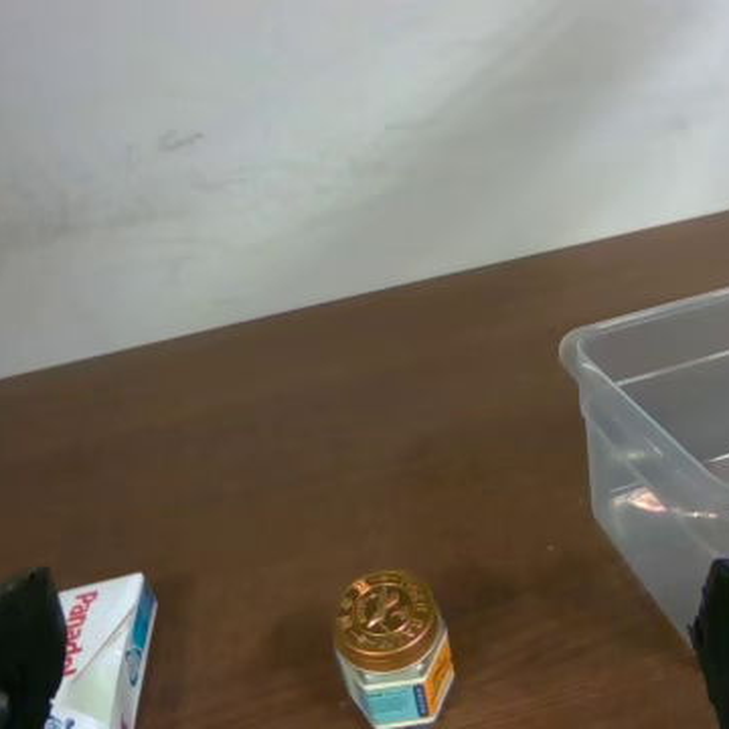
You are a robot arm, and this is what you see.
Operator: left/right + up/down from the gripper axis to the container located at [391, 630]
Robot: It's 0.2 cm right and 11.7 cm down in the gripper's frame.
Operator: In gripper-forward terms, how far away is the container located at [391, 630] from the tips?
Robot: 9.9 cm more.
